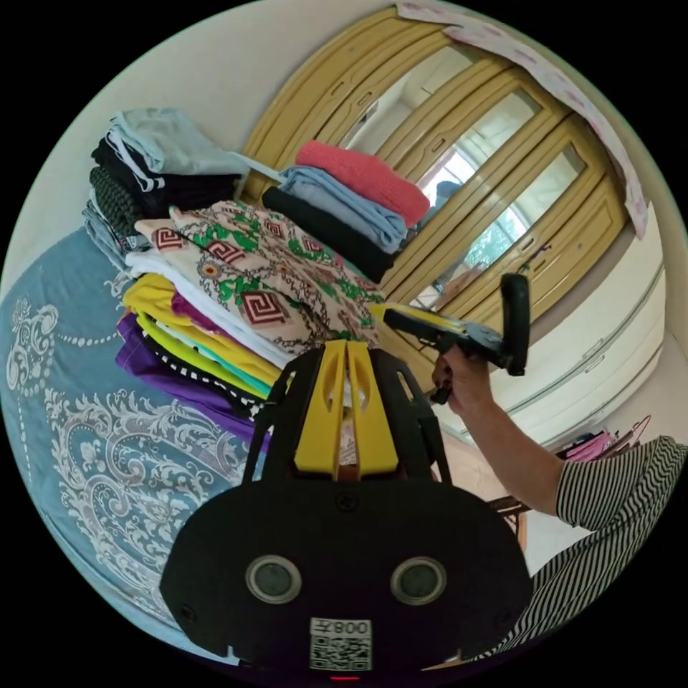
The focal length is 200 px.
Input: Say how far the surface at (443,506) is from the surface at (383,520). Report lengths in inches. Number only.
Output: 0.7
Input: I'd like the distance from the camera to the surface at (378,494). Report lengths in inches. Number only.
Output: 1.9
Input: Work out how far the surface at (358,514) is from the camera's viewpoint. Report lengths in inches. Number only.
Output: 1.7
